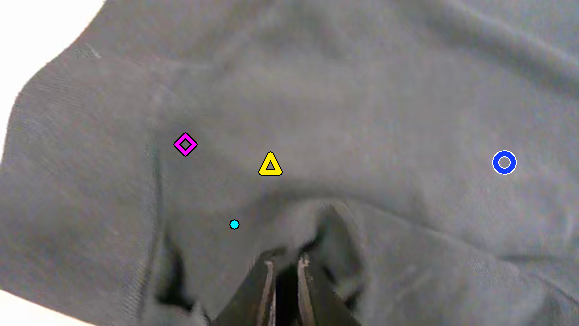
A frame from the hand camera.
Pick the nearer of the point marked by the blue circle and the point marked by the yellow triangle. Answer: the point marked by the yellow triangle
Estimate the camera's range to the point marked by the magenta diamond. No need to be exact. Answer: 5 inches
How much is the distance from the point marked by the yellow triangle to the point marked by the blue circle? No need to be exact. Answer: 5 inches
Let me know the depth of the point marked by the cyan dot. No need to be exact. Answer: 5 inches
